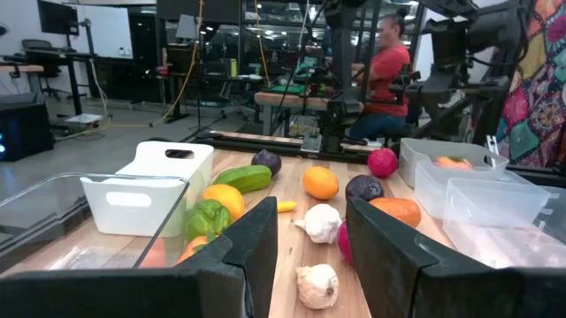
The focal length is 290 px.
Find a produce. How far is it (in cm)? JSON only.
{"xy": [317, 278], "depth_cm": 29.7}
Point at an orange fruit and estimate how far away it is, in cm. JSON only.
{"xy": [400, 208], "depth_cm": 41.6}
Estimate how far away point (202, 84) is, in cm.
411.2
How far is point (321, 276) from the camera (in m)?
0.30
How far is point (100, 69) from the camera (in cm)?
436.3
